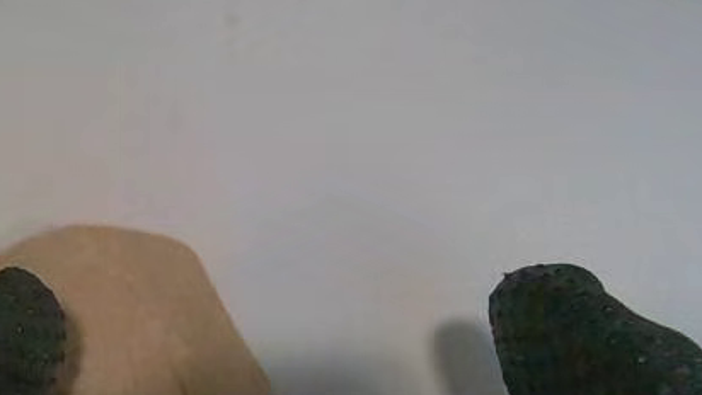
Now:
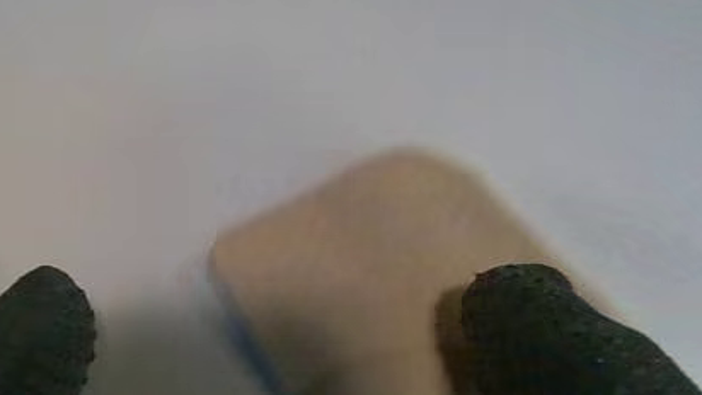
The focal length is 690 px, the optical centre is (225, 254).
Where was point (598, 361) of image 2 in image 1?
on the gripper
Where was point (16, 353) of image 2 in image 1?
on the gripper
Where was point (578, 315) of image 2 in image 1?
on the gripper
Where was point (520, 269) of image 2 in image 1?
on the gripper
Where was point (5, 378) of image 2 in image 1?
on the gripper
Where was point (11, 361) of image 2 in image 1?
on the gripper
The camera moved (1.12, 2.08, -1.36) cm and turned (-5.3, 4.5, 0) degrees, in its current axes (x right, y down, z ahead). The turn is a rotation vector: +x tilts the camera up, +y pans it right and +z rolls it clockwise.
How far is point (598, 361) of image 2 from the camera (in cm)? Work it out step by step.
Same point in image 1: it moves with the camera, so can't triangulate
Depth ≈ 7.0 cm
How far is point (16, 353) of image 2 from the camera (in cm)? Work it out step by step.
Same point in image 1: it moves with the camera, so can't triangulate
Depth ≈ 7.7 cm
